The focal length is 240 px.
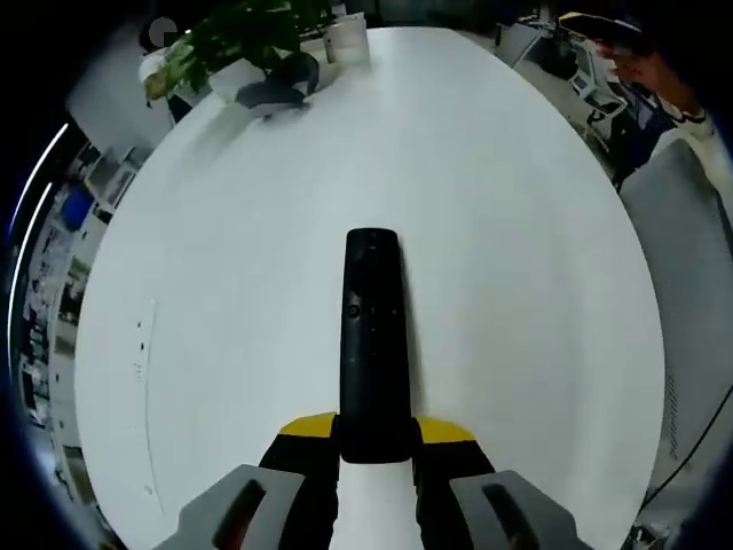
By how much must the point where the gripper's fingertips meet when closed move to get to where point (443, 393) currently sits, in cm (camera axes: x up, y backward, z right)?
(-1.5, -1.9, 4.5)

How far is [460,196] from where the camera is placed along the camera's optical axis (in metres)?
0.191

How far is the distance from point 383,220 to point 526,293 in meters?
0.126

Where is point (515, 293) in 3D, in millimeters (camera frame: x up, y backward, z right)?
(-1, -157, 101)

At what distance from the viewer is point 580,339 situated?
0.451ft

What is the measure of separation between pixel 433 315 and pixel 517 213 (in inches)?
4.74

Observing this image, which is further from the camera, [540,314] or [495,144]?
[495,144]

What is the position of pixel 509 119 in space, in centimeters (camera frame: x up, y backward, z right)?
(23.3, -22.8, 17.6)

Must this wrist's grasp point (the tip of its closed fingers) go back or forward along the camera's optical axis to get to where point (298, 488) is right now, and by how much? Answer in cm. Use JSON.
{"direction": "back", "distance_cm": 7.4}

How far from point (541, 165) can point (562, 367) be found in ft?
0.687

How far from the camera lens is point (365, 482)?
0.128m

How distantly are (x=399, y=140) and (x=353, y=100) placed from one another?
0.144 metres

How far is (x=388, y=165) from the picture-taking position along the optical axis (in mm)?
213

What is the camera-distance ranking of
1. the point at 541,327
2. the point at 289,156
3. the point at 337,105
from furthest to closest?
the point at 337,105 → the point at 289,156 → the point at 541,327

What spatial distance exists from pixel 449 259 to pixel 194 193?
0.358m

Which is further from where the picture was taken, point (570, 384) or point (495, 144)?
point (495, 144)

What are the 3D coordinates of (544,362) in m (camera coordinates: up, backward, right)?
(-0.050, -0.138, 0.119)

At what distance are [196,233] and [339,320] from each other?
0.723 feet

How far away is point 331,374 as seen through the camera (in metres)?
0.157

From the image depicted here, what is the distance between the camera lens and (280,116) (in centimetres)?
29.1

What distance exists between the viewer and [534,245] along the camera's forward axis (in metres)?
0.167

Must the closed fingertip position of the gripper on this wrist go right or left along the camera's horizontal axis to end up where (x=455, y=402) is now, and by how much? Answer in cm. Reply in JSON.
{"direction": "right", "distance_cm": 5.2}

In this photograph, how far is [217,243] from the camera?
21.3 centimetres

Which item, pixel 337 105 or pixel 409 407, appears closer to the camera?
pixel 409 407

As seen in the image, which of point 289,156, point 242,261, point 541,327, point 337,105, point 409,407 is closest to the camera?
point 409,407

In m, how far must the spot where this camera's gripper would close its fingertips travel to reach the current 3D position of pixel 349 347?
0.025

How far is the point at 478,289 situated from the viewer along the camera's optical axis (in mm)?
163
